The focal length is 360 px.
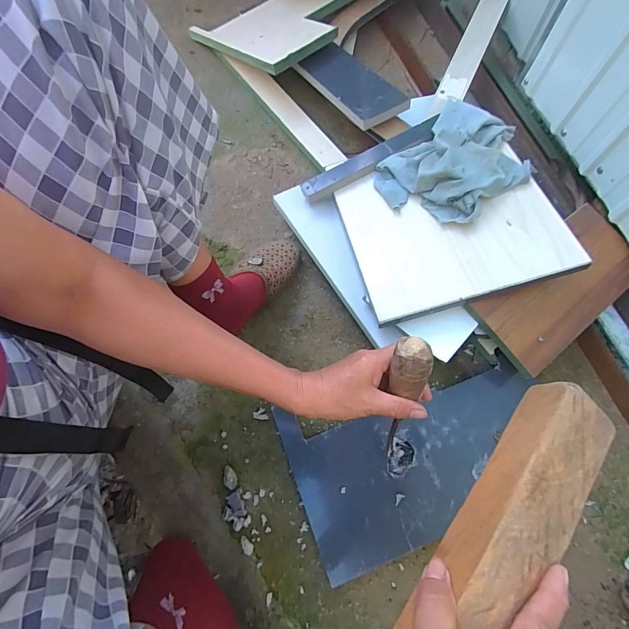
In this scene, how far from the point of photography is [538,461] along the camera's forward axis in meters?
0.245

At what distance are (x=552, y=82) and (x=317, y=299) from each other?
555 mm

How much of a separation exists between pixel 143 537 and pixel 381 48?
1.182 meters

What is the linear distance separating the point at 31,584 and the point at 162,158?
32.4 cm

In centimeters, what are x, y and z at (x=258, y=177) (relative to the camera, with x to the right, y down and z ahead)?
(-10.7, -26.4, 69.0)

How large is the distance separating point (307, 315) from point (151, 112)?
1.148ft

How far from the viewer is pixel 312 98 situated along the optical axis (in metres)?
0.738

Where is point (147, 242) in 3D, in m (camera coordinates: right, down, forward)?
(-0.151, -0.064, 0.323)

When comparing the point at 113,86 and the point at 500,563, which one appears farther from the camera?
the point at 113,86

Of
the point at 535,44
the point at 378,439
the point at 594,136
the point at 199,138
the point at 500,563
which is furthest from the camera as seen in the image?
the point at 535,44

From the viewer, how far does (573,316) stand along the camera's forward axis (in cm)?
49.8

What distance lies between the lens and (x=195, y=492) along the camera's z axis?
48.0cm

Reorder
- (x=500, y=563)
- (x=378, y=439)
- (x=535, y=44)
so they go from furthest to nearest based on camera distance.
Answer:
1. (x=535, y=44)
2. (x=378, y=439)
3. (x=500, y=563)

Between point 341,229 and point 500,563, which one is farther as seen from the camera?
point 341,229

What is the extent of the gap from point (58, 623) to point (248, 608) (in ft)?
0.920

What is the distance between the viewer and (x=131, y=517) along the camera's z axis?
2.245 feet

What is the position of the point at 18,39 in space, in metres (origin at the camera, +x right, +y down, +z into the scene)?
(-0.184, -0.171, 0.223)

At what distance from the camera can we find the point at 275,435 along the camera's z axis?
0.504 meters

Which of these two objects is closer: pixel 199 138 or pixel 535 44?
pixel 199 138

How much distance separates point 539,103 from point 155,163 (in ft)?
2.231

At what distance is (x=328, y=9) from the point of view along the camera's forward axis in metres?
0.793

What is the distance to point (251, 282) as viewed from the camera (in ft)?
1.703

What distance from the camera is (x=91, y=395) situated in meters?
0.357
